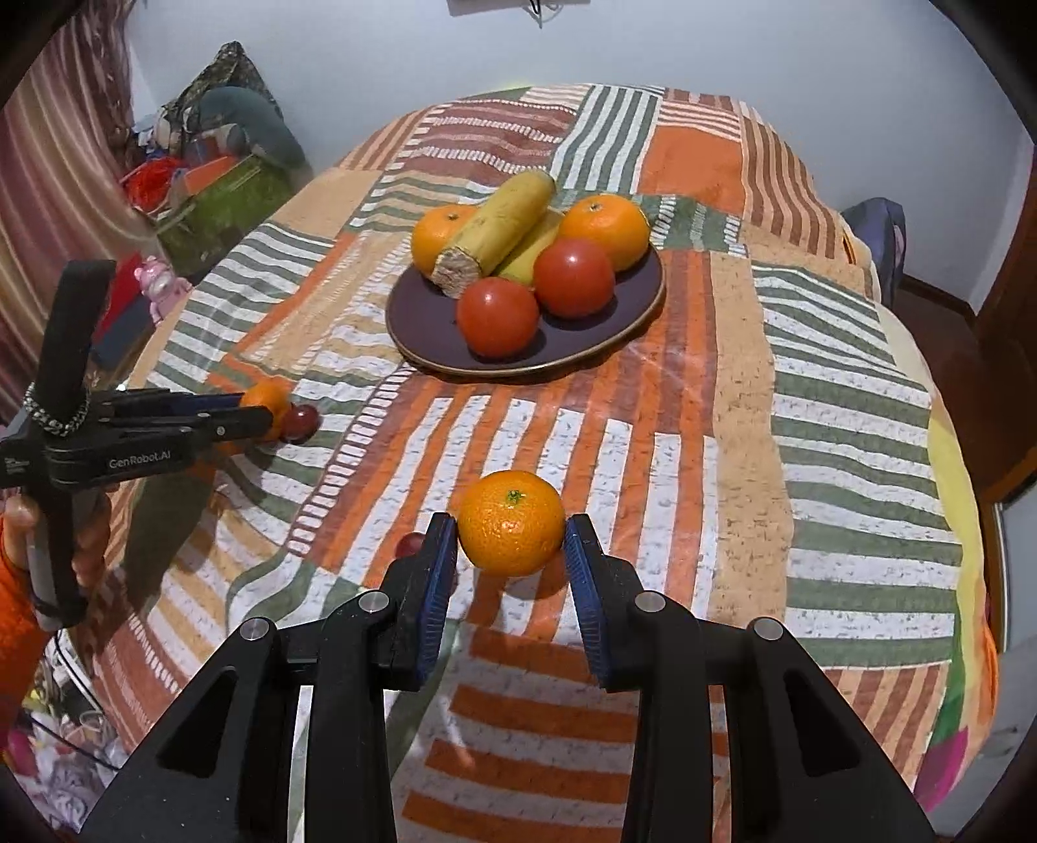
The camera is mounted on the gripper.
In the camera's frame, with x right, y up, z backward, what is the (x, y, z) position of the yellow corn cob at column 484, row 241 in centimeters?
-1.3, 10.9, -21.6

